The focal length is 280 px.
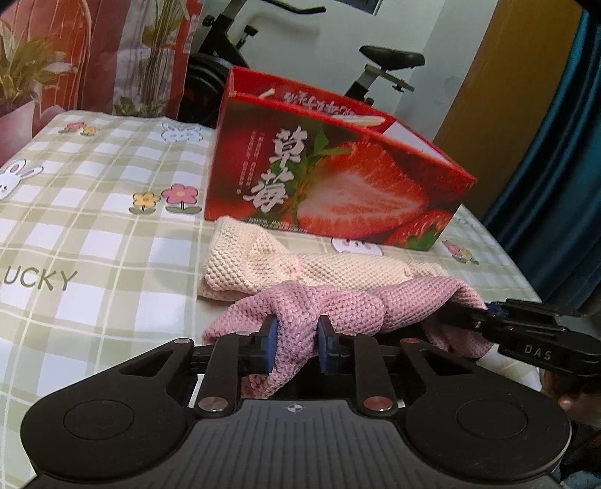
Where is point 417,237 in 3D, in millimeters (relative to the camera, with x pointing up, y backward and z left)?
(23, -348, -162)

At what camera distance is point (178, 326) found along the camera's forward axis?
0.597 feet

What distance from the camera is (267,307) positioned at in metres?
0.149

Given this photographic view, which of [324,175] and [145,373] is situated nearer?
[145,373]

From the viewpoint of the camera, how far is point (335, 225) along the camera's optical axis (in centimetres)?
30.7

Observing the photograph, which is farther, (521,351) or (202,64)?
(202,64)

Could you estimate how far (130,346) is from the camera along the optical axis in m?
0.157

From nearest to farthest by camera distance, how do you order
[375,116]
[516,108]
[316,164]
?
1. [316,164]
2. [375,116]
3. [516,108]

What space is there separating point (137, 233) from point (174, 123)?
319 millimetres

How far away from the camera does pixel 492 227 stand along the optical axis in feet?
2.669

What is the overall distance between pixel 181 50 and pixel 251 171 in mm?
828

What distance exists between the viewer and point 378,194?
0.939 feet

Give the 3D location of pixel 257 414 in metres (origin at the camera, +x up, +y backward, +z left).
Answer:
(-0.037, -0.057, 0.009)

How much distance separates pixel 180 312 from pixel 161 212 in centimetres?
12.1

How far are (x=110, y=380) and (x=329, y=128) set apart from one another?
0.235 meters

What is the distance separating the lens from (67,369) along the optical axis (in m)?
0.124

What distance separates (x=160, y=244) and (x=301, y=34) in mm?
1263

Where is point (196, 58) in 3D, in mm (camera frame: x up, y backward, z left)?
(747, -835, 379)

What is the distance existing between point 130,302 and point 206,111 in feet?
3.361

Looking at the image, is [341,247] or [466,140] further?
[466,140]

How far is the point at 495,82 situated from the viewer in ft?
1.784

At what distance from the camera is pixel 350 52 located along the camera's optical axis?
3.400 feet

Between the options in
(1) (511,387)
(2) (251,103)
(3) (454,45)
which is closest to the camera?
(1) (511,387)
